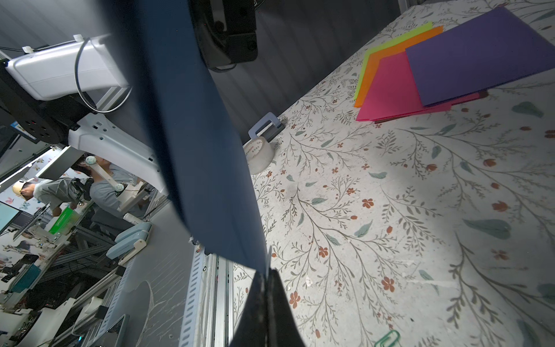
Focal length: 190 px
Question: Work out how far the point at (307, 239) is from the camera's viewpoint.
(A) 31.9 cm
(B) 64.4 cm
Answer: A

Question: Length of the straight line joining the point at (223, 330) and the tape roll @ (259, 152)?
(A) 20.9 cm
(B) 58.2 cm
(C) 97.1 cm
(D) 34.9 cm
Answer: D

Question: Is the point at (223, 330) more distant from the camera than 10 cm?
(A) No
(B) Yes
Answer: B

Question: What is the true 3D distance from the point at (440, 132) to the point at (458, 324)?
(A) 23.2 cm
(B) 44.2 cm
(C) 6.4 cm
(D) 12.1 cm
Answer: A

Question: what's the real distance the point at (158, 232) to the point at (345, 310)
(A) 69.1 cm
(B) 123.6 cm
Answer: A

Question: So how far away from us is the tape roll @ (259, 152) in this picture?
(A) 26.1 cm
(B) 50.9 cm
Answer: B

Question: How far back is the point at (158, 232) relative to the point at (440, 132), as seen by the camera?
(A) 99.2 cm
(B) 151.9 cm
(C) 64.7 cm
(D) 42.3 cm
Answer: D

